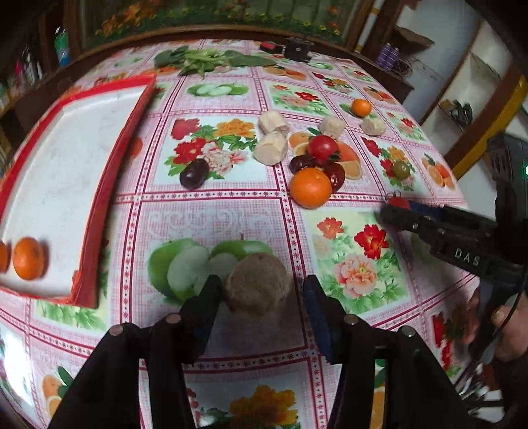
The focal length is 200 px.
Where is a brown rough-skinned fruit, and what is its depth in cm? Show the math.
Location: (256, 283)
Edges: (240, 313), (277, 257)
Apparent size = sqrt((277 - 240)**2 + (313 - 257)**2) = 67 px
Real size ~ 3.8 cm
Distance = focal length * real size / apparent size = 200 * 3.8 / 67 = 11.3 cm
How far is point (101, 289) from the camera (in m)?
0.105
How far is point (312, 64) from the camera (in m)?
0.383
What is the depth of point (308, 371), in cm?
10.5
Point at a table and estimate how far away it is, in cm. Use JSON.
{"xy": [215, 224], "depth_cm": 14.4}
